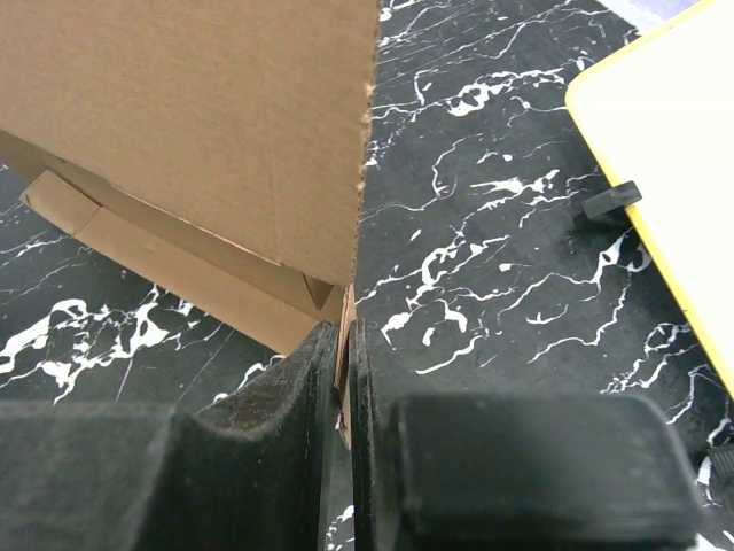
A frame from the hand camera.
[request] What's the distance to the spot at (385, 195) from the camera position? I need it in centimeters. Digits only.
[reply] 31
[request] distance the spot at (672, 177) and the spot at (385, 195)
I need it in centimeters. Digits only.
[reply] 17
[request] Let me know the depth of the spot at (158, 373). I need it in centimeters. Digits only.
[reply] 25
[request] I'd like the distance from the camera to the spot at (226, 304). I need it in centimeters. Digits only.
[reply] 25
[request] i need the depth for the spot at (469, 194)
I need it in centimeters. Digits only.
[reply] 31
